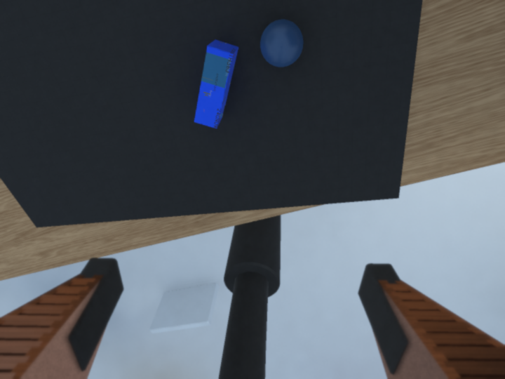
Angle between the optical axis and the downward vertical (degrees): 34 deg
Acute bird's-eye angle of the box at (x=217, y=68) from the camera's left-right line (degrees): 74 deg
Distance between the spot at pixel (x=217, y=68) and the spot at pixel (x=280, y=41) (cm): 6cm
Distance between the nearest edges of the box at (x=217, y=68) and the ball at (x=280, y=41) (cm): 2cm
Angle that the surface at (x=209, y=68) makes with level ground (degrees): 0 deg
